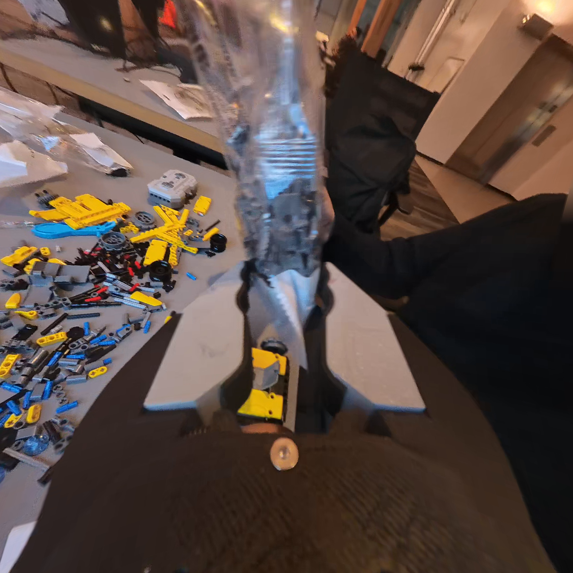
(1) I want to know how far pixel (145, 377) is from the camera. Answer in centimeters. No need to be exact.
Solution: 7 cm
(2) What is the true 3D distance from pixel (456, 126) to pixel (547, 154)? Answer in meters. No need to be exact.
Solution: 1.59 m
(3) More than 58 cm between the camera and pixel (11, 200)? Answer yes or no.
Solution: no
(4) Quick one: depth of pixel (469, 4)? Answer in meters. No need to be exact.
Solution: 4.34 m
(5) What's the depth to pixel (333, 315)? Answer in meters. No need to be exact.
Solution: 0.09 m
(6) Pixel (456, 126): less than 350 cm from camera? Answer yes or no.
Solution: no
